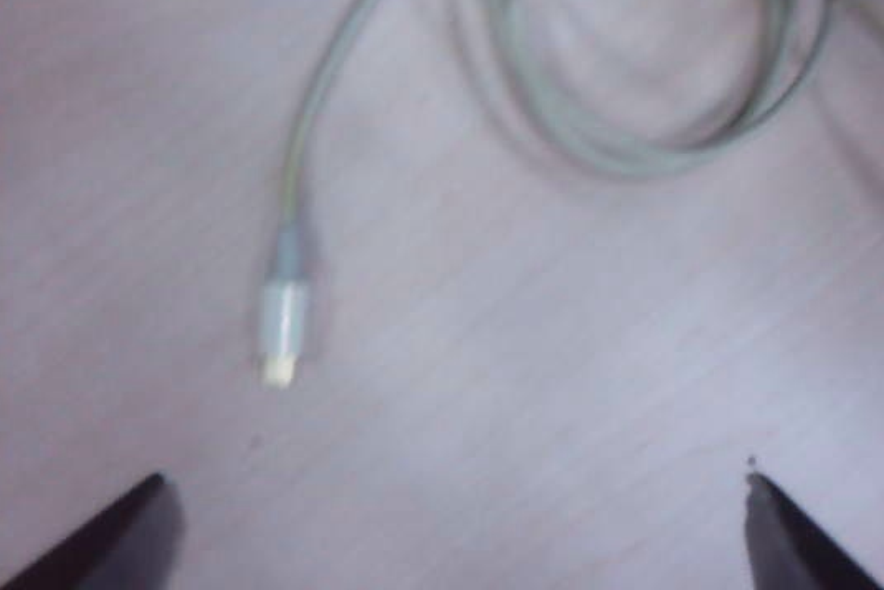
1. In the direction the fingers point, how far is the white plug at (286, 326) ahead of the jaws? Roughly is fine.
71 millimeters
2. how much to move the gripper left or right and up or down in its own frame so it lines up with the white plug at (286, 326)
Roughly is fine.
Left by 47 millimeters / down by 31 millimeters
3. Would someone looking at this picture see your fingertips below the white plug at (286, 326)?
Yes
